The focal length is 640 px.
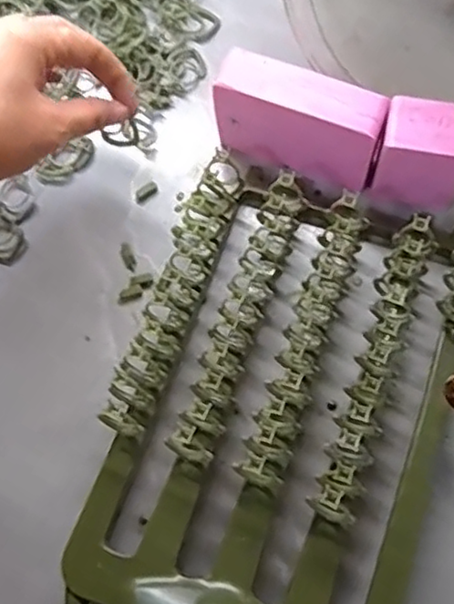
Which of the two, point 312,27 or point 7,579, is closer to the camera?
point 7,579

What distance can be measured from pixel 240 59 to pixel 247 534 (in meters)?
0.28

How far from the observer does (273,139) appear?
43.8 centimetres

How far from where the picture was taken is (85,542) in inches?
13.52

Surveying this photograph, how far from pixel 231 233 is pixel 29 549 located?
9.30 inches

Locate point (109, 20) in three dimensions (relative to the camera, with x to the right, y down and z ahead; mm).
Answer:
(-86, -209, 493)

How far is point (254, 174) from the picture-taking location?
45.2cm

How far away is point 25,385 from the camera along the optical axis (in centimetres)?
41.5

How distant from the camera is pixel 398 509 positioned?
1.138 feet

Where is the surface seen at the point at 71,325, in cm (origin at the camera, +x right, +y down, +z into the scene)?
(-10.1, 1.6, 42.5)

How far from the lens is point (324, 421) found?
391mm

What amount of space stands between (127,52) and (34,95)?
0.537 feet

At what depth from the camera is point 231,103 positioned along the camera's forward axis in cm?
41.8

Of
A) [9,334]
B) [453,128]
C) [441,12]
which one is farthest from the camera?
[441,12]

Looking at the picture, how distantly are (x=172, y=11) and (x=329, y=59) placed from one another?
14.2 cm

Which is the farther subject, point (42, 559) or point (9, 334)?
point (9, 334)

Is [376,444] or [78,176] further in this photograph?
[78,176]

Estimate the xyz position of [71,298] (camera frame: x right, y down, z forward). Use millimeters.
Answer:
(-102, -2, 432)

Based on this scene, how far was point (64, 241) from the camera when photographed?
44.9cm

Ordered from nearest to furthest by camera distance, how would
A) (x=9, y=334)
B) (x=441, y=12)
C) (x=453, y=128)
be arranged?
(x=453, y=128) → (x=9, y=334) → (x=441, y=12)

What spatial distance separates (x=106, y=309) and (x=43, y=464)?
0.345 feet

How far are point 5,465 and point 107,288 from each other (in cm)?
12.7

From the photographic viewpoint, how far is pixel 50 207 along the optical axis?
1.504ft
